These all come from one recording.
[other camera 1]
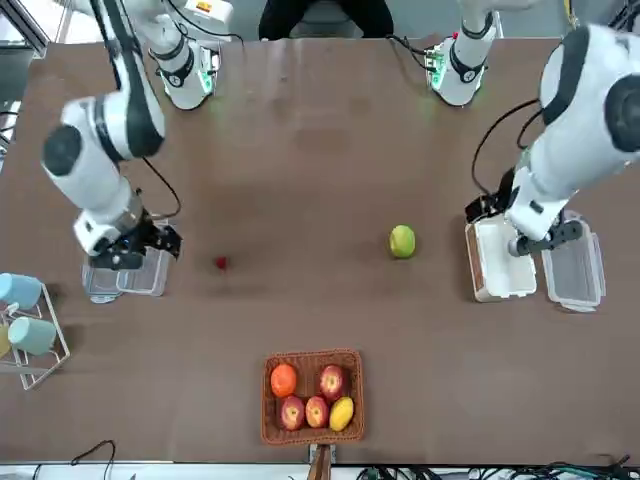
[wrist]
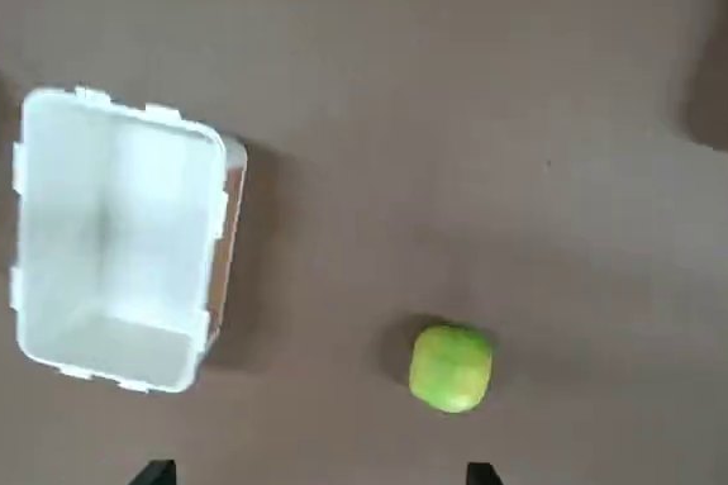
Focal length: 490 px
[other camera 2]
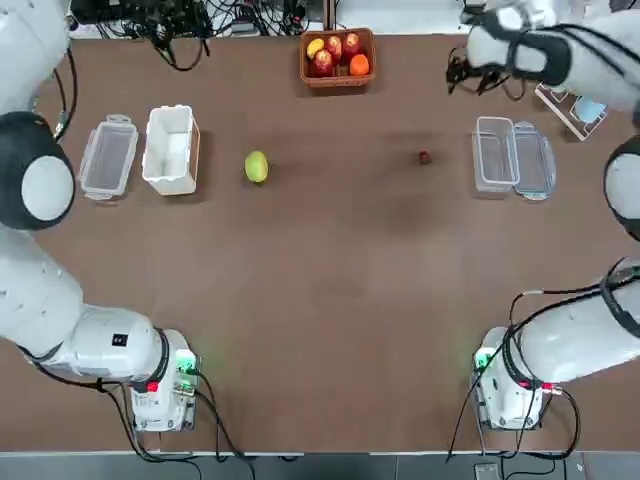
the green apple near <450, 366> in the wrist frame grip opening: 7.5 cm.
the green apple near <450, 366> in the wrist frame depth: 44.0 cm.
